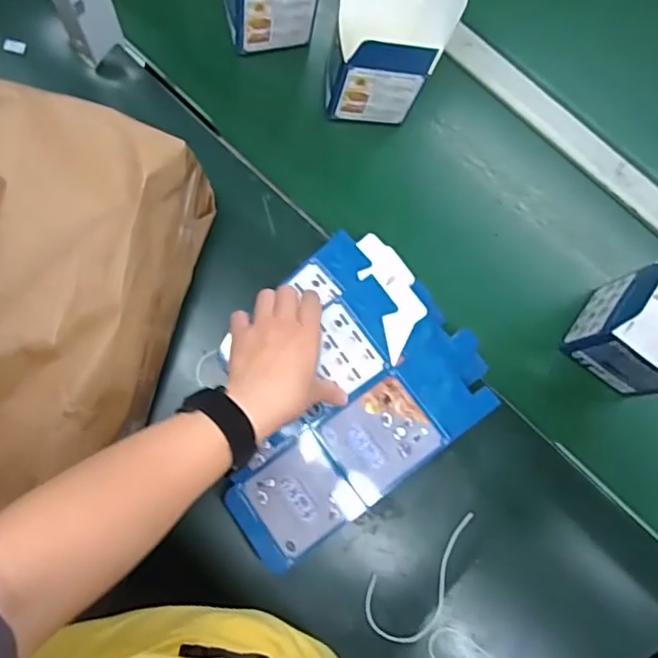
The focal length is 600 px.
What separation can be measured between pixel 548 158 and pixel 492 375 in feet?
0.774

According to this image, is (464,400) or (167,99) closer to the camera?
(464,400)

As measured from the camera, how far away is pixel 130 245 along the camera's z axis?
0.441 m

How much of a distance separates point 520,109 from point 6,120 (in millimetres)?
502

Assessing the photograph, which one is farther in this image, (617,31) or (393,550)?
(617,31)

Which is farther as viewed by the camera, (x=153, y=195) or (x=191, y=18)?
(x=191, y=18)

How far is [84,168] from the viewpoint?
0.445 metres

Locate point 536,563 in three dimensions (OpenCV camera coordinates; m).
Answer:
(0.195, 0.223, 0.597)

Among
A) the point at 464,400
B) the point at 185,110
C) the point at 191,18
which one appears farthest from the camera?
the point at 191,18

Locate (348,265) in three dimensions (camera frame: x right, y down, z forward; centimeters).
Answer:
(1.6, -5.9, 54.2)

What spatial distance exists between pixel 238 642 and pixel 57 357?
9.37 inches

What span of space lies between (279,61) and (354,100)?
0.433 feet

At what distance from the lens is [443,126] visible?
0.635 m

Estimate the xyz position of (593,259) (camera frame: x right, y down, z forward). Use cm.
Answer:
(26.8, -7.2, 63.1)

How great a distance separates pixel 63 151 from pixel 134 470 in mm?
258

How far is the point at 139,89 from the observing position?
600 mm

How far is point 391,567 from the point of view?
1.802 feet

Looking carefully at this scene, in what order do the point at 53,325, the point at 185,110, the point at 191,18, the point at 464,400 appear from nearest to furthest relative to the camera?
the point at 53,325 → the point at 464,400 → the point at 185,110 → the point at 191,18

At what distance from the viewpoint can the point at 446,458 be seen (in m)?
0.580

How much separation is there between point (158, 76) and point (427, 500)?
0.505 meters

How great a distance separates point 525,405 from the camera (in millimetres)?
641

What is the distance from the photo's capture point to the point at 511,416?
585 millimetres

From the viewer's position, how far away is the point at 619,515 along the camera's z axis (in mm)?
568
